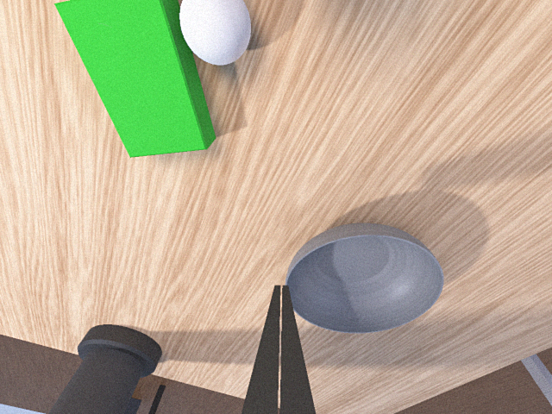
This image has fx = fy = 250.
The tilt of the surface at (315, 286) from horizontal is 37 deg.
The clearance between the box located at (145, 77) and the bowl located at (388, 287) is 3.2 in.
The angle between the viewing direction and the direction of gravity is 35 deg.
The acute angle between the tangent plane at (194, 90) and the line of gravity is 0 deg.
